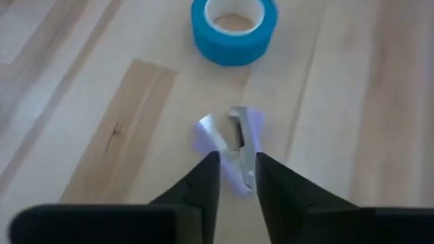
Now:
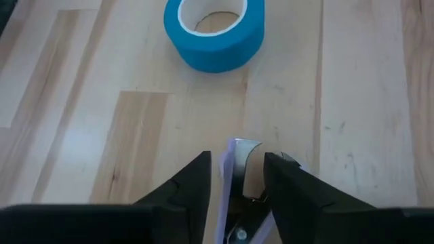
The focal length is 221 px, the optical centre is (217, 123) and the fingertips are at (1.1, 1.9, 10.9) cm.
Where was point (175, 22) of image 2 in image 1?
[201, 12]
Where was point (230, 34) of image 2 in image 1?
[244, 37]
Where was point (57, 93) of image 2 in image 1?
[68, 46]
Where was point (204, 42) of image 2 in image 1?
[220, 37]
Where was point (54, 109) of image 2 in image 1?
[63, 59]
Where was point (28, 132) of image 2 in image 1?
[30, 73]
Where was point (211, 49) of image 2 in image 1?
[225, 45]
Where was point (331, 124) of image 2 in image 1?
[304, 126]
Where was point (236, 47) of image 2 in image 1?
[246, 49]
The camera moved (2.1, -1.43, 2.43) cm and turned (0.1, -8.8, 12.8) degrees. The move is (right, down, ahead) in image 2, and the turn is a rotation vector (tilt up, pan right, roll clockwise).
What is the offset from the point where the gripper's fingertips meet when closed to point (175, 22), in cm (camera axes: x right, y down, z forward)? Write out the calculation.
Match in image 1: (201, 12)
Lens distortion: small
Corrected for the turn = (201, 12) rotated by (-0.1, 8.8, -12.8) degrees = (211, 16)
Shift in x = 211 - 175 = 36 px
Pixels from centre = 211 - 217 = -6 px
Depth = (focal length * move right - pixels from centre * move ahead) / shift = (221 * 2.1 - (-6) * 2.43) / 36 = (464.1 - (-14.58)) / 36 = 478.68 / 36 = 13.3 cm
Right of the camera = (x - centre x) * depth / focal length = (175 - 217) * 13.3 / 221 = -2.5 cm
Down from the camera = (y - centre y) * depth / focal length = (22 - 123) * 13.3 / 221 = -6.1 cm
From the fingertips = (right, down, depth) - fingertips = (-2.5, -6.1, 13.3) - (1.1, 1.9, 10.9) = (-3.6, -8.0, 2.4) cm
Between the fingers? no
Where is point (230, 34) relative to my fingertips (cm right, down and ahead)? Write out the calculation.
Match in image 1: (244, 37)
Lens distortion: small
Corrected for the turn = (244, 37) rotated by (-0.1, 8.8, -12.8) degrees = (259, 28)
Shift in x = 259 - 230 = 29 px
Pixels from centre = 259 - 217 = 42 px
Depth = (focal length * move right - pixels from centre * move ahead) / shift = (221 * 2.1 - 42 * 2.43) / 29 = (464.1 - 102.06) / 29 = 362.04 / 29 = 12.5 cm
Right of the camera = (x - centre x) * depth / focal length = (230 - 217) * 12.5 / 221 = 0.7 cm
Down from the camera = (y - centre y) * depth / focal length = (34 - 123) * 12.5 / 221 = -5.0 cm
From the fingertips = (right, down, depth) - fingertips = (0.7, -5.0, 12.5) - (1.1, 1.9, 10.9) = (-0.4, -6.9, 1.6) cm
Between the fingers? no
